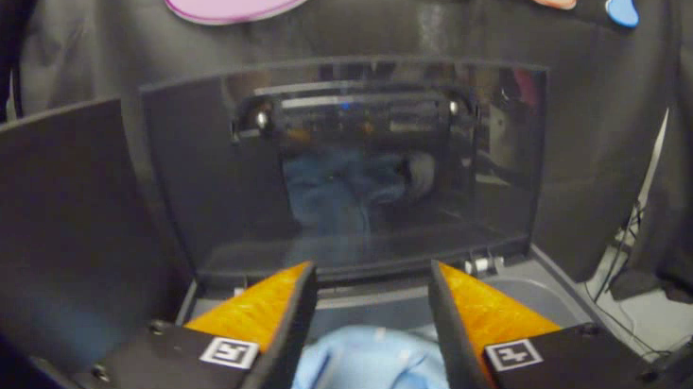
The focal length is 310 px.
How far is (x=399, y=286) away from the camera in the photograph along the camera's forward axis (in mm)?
295

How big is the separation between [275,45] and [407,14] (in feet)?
0.606

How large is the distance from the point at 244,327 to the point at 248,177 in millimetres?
168

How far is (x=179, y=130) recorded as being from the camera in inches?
8.43

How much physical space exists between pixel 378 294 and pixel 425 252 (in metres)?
0.066

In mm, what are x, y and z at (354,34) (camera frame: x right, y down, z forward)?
(5, -237, 352)

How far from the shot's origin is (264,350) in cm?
8.3

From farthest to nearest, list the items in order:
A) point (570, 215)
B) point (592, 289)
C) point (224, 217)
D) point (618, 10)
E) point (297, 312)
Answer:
point (592, 289)
point (570, 215)
point (618, 10)
point (224, 217)
point (297, 312)

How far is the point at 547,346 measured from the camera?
66mm

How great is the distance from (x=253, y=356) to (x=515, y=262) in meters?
0.298

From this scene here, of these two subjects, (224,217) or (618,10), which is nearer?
(224,217)

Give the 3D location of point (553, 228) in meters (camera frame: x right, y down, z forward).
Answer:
(0.456, 0.104, 0.582)

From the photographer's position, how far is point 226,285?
29.4 centimetres

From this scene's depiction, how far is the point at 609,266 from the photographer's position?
2.647 ft

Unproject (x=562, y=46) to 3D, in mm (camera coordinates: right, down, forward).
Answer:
(358, -274, 367)

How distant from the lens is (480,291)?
4.69 inches

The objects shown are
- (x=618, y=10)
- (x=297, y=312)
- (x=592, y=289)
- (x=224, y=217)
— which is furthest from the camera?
(x=592, y=289)

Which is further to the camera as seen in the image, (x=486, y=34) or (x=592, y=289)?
(x=592, y=289)

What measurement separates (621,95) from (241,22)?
0.730 meters

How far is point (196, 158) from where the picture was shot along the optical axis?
230 mm

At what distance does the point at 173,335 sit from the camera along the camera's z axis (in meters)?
0.077

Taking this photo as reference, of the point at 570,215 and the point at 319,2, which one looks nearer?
the point at 319,2

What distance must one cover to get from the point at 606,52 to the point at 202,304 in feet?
2.553
